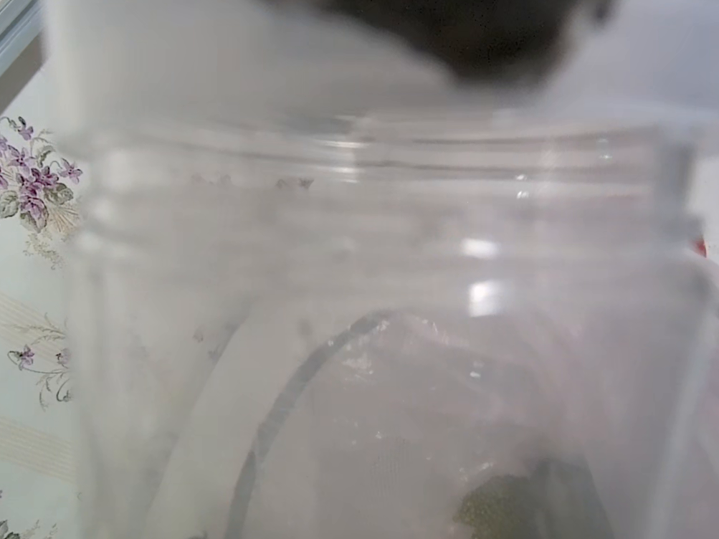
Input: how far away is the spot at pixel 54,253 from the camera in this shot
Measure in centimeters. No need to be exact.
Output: around 54 cm
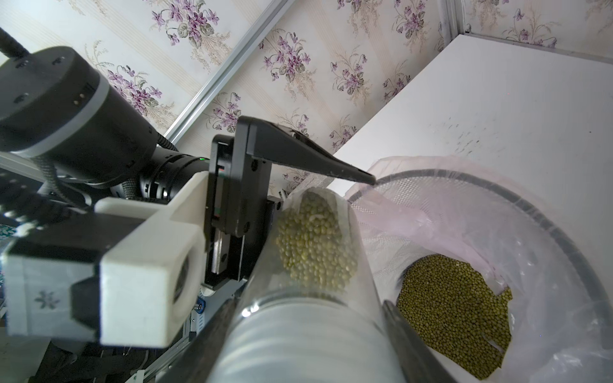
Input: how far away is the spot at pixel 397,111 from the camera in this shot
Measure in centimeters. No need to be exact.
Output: around 64 cm
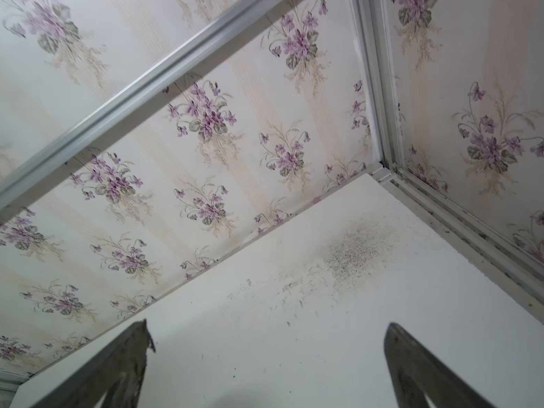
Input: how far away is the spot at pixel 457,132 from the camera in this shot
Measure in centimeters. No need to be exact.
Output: around 39 cm
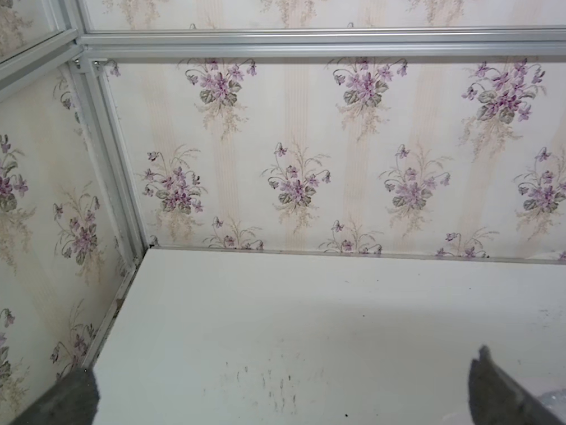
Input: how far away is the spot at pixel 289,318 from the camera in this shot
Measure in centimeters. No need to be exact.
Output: around 63 cm
